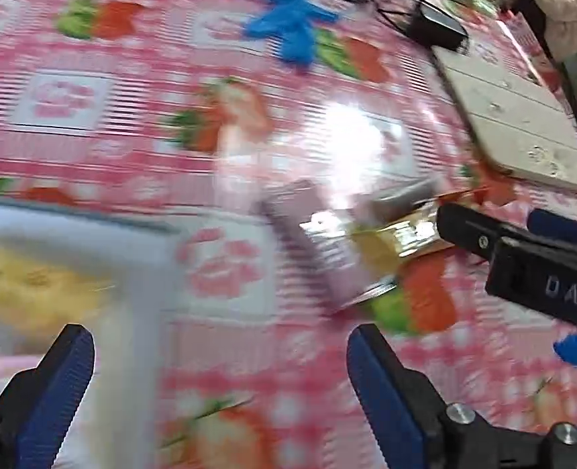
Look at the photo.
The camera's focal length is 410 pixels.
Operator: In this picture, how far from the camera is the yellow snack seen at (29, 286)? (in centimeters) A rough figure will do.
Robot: Around 18 centimeters.
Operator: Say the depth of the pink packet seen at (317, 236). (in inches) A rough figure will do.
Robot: Around 10 inches.
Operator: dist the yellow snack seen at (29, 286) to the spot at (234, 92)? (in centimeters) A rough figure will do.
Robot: Around 22 centimeters.
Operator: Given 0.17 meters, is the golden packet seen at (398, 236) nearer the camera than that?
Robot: No.
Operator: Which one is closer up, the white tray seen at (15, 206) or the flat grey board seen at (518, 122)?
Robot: The white tray.
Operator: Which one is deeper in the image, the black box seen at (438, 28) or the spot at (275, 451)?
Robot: The black box seen at (438, 28).
